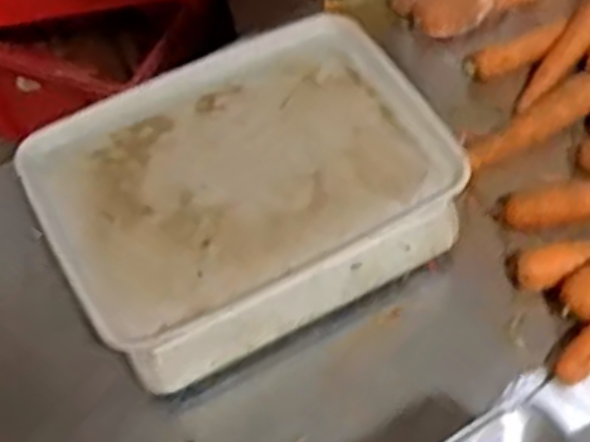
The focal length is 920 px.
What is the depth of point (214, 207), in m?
0.667
